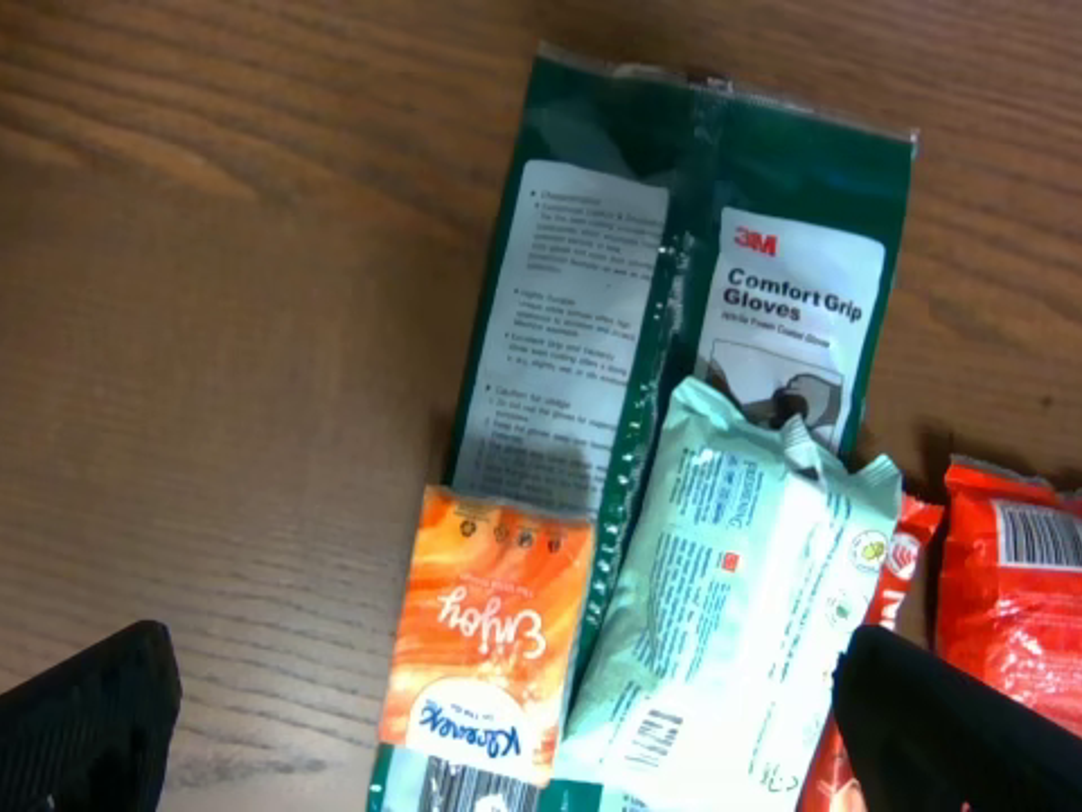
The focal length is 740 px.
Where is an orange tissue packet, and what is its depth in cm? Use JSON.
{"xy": [488, 628], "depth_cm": 20.1}
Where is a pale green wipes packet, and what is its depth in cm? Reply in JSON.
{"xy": [763, 528], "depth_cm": 21.1}
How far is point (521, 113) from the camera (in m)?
0.255
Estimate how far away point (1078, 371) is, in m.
0.259
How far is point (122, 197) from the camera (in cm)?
24.6
